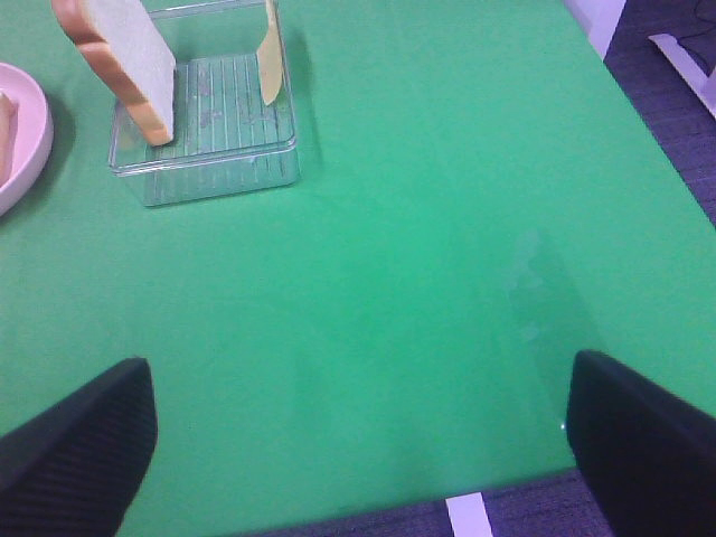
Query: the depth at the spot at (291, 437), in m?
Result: Maybe 0.321 meters.
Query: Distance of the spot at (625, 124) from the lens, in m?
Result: About 0.450 meters.
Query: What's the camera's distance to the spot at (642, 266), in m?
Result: Close to 0.374 meters.
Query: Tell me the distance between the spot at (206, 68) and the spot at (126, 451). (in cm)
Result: Roughly 47.0 centimeters in a straight line.
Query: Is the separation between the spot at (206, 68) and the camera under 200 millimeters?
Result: no
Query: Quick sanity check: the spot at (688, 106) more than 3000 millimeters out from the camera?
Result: no
